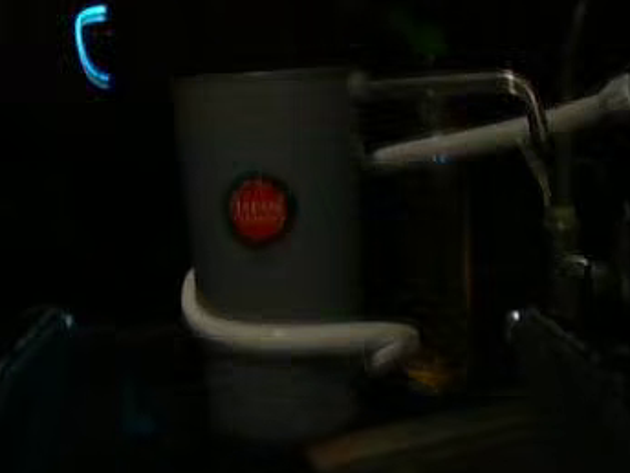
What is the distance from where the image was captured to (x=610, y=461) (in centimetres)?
8.5

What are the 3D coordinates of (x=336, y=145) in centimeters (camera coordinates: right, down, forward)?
(1.3, -6.0, 50.2)

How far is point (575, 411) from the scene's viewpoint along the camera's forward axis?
0.303 ft

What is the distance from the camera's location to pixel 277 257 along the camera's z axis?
49.6 centimetres

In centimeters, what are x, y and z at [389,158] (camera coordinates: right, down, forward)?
(5.1, -5.5, 53.8)

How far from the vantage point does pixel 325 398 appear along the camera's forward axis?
20.27 inches

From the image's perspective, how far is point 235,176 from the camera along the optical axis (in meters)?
0.490

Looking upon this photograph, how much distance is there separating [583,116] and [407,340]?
18.7 cm

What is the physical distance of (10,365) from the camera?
3.16 inches

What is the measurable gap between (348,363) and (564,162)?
199mm

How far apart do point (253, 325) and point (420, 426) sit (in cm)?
13.7

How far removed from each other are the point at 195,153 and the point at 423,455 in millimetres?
250

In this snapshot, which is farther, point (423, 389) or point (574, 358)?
point (423, 389)

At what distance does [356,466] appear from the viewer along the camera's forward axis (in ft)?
1.582

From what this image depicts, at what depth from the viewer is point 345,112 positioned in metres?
0.507

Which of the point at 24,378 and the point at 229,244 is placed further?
the point at 229,244

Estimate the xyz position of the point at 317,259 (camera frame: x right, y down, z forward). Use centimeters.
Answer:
(0.1, 1.5, 50.3)

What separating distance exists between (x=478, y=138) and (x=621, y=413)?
45.2 centimetres

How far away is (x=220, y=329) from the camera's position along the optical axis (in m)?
0.506

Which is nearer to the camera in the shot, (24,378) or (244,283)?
(24,378)
